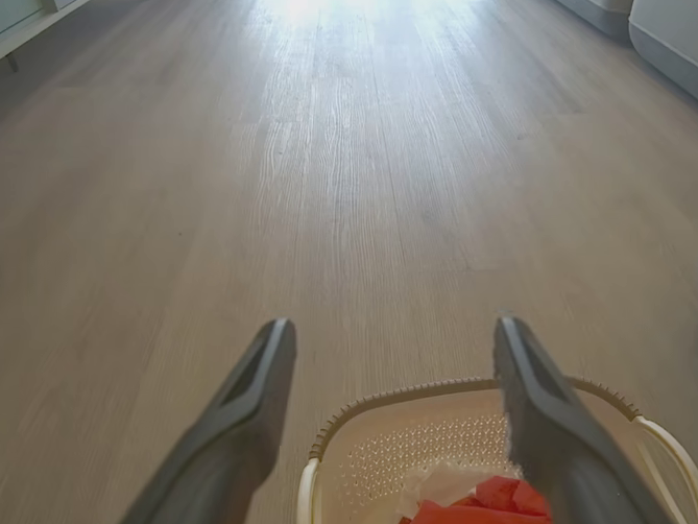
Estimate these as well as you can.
### Can you tell me which is farther away, the spot at column 196, row 337 or the cream basket at column 382, row 454? Use a full sentence.
Of the spot at column 196, row 337 and the cream basket at column 382, row 454, the more distant from the viewpoint is the spot at column 196, row 337.

### Can you tell me which is farther away, the wooden floor at column 331, row 142 or the spot at column 408, row 57? Use a full sentence.
Of the wooden floor at column 331, row 142 and the spot at column 408, row 57, the more distant from the viewpoint is the spot at column 408, row 57.

### Can you tell me which is farther away, the spot at column 448, row 335 or the spot at column 77, row 127? Use a full sentence.
Of the spot at column 448, row 335 and the spot at column 77, row 127, the more distant from the viewpoint is the spot at column 77, row 127.

### Can you tell me which is farther away, the spot at column 382, row 71 or the spot at column 655, row 408? Use a full sentence.
Of the spot at column 382, row 71 and the spot at column 655, row 408, the more distant from the viewpoint is the spot at column 382, row 71.

### What's the 3D distance the wooden floor at column 331, row 142 to the spot at column 655, row 408 (m)? Use a full sentence.
The estimated distance from the spot at column 655, row 408 to the wooden floor at column 331, row 142 is 0.87 metres.

